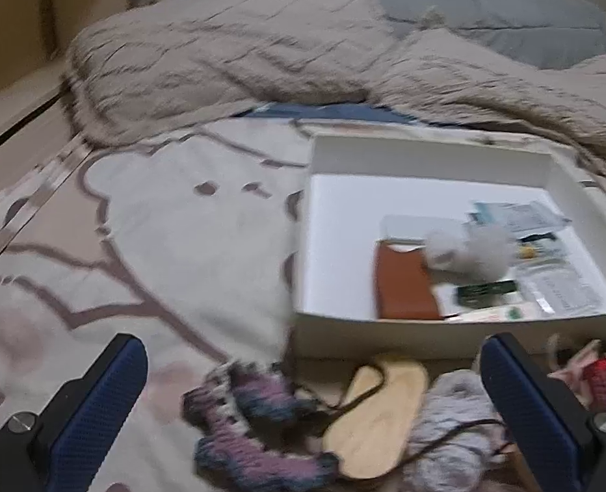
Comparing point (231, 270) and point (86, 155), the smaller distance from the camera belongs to point (231, 270).
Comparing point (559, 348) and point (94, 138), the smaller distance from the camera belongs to point (559, 348).
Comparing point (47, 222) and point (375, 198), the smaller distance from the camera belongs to point (47, 222).
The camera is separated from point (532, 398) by seventy-eight millimetres.
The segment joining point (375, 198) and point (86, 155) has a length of three hundred sixty-one millimetres.
